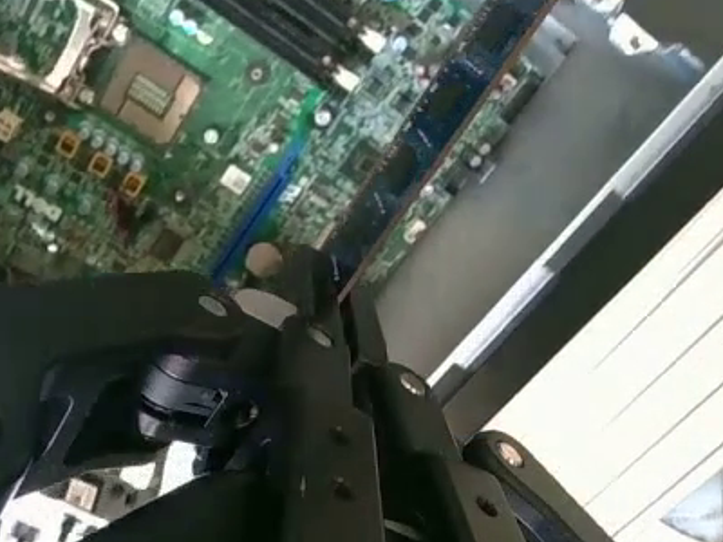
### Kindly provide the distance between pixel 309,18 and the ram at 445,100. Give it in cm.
21.6 cm.

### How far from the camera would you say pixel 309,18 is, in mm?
339 mm.

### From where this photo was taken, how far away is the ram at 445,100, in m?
0.144 m.

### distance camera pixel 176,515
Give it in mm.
75 mm.

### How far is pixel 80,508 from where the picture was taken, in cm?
26.6 cm.

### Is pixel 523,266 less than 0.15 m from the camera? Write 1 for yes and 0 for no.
0

